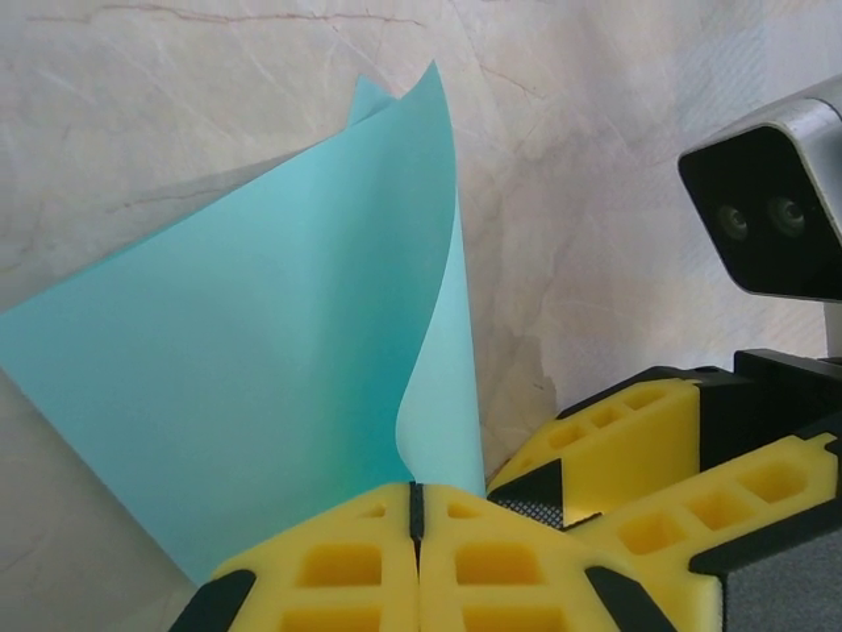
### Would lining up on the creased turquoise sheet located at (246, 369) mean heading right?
no

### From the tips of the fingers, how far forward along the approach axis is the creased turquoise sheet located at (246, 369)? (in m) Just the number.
0.006

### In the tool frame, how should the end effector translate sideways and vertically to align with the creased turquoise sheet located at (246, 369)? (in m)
0.029 left; 0.027 up

